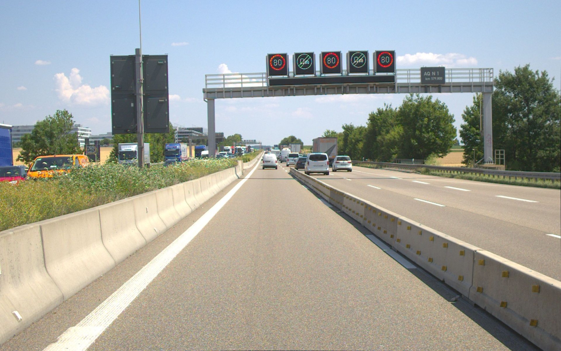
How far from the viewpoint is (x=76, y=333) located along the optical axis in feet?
28.8

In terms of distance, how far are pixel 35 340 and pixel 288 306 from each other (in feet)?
9.90

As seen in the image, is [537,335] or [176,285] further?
[176,285]

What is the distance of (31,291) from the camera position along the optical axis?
30.7ft

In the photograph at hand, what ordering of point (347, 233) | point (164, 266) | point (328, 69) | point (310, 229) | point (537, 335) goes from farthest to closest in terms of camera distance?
point (328, 69), point (310, 229), point (347, 233), point (164, 266), point (537, 335)

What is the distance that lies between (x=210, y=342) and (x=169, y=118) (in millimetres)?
23868

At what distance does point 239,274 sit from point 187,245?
4.44m

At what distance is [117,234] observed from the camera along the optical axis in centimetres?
1461

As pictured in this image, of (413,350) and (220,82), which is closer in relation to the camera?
(413,350)

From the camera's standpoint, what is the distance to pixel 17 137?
2222 inches

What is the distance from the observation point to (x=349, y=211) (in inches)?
1120

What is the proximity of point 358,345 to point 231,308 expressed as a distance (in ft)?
7.70

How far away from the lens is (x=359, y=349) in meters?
8.07

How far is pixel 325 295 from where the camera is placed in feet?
36.6

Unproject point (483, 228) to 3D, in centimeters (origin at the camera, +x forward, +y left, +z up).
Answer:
(2202, -450, -123)

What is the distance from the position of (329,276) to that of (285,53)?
58.9m

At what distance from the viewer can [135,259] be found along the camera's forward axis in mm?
14827

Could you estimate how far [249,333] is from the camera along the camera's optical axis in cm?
873

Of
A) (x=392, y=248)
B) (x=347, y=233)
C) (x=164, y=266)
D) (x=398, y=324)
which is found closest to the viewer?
(x=398, y=324)

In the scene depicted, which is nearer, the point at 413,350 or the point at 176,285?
the point at 413,350

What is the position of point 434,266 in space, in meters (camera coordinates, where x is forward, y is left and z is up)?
(13.20, -2.06, -1.24)

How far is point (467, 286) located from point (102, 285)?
4.24m

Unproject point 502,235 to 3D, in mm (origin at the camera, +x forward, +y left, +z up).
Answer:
(19939, -4460, -1263)
